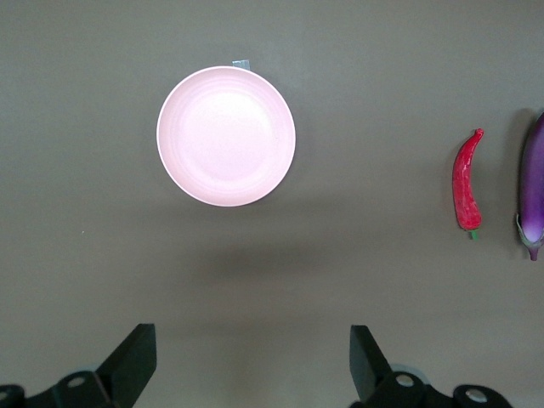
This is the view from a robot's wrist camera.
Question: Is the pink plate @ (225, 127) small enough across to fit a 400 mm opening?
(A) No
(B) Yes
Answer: (B) Yes

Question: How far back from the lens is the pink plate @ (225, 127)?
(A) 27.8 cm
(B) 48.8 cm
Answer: (B) 48.8 cm

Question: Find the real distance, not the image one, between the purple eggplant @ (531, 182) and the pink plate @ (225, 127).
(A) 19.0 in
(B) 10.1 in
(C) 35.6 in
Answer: (A) 19.0 in

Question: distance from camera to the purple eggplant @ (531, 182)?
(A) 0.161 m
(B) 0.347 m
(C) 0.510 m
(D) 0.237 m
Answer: (C) 0.510 m

